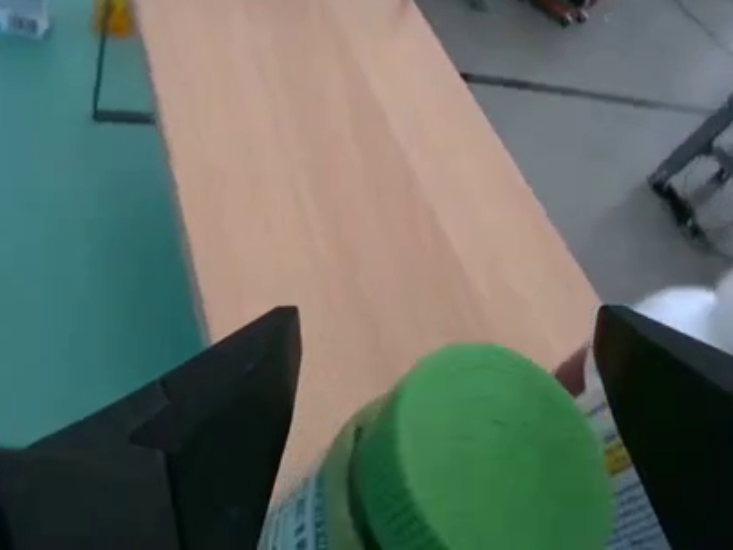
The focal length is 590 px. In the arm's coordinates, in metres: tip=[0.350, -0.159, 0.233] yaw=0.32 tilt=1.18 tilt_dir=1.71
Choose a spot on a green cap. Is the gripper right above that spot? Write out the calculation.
Green cap: at (478, 444)
Going straight down, the gripper lands at: (431, 343)
Error right in the image ≈ 0.009 m
Error up in the image ≈ -0.019 m
Image right, in the arm's axes = (cos(yaw), sin(yaw)) = (cos(0.32), sin(0.32)) = (0.949, 0.315)
Image up, in the arm's axes = (-sin(yaw), cos(yaw)) = (-0.315, 0.949)
Move = error right × image right + error up × image up = 0.009 × (0.949, 0.315) + (-0.019) × (-0.315, 0.949) = (0.015, -0.015) m
Goal = tip + move = (0.350, -0.159) + (0.015, -0.015) = (0.365, -0.174) m
Length of the move = √(0.015² + (-0.015)²) = 0.021 m
Lined up (within 0.02 m)? 0.021 ≥ 0.02, so no
